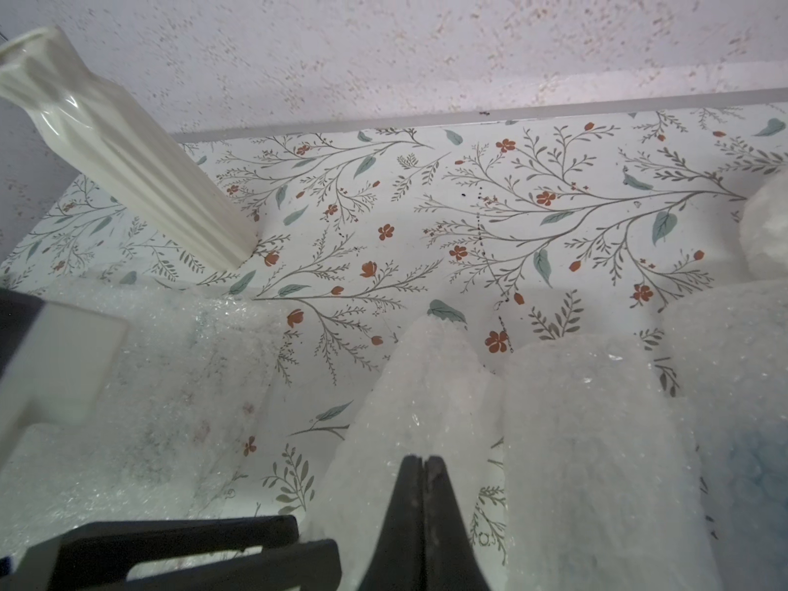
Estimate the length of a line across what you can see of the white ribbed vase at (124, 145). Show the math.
True span ≈ 5.7 cm
Edges: (94, 182), (150, 116)
Apparent span = √((150 - 94)² + (182 - 116)²) = 87 px
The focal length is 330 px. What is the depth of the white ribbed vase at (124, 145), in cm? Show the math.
Distance from the camera = focal length × true span / apparent span = 330 × 5.7 / 87 = 21.6 cm
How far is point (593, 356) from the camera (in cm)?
16.4
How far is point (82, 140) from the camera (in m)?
0.210
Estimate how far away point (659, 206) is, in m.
0.269
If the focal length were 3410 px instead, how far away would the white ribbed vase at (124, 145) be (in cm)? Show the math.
Distance from the camera = focal length × true span / apparent span = 3410 × 5.7 / 87 = 223.4 cm
